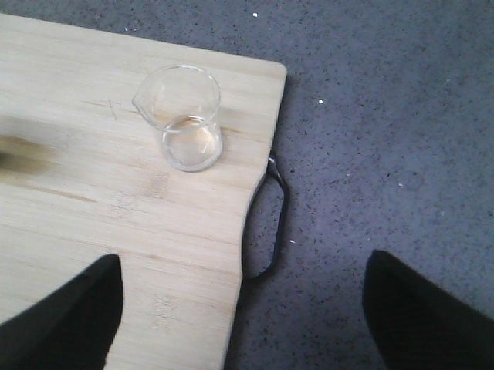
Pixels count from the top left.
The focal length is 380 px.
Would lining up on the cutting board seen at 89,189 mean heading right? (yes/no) no
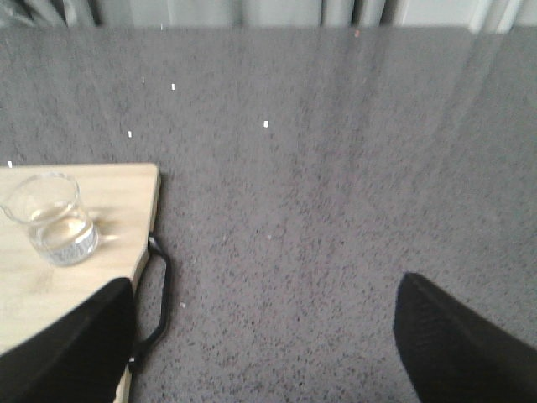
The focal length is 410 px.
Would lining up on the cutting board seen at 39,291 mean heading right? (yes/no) no
